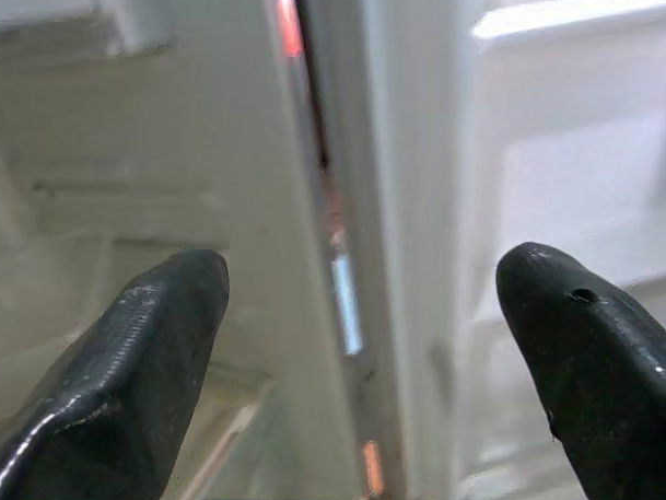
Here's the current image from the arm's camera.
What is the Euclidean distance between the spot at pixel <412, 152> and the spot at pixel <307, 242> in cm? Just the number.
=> 16.0
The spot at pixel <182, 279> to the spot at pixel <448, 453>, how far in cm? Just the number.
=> 47.1
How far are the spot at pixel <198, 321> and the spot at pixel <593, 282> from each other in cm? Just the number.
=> 7.0
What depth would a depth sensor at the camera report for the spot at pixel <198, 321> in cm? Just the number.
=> 8.3
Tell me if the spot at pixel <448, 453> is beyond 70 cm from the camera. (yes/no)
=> no
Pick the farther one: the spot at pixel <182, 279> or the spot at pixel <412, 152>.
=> spot at pixel <412, 152>
